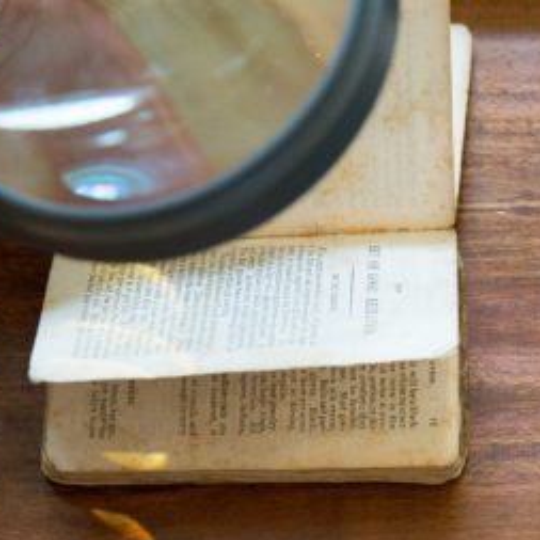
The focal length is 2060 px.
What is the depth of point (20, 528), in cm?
67.5
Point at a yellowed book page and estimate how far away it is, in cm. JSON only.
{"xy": [252, 308], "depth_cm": 67.1}
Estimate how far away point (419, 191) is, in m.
0.687
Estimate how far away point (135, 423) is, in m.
0.674
